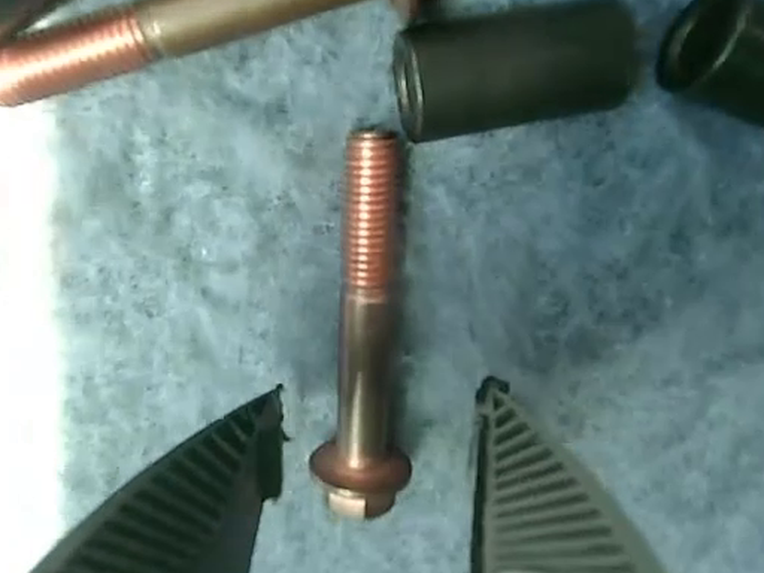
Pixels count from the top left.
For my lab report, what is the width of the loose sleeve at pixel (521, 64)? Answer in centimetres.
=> 1.7 cm
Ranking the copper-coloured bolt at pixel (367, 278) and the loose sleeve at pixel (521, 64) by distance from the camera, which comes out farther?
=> the copper-coloured bolt
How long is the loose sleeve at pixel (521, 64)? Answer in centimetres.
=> 3.6 cm
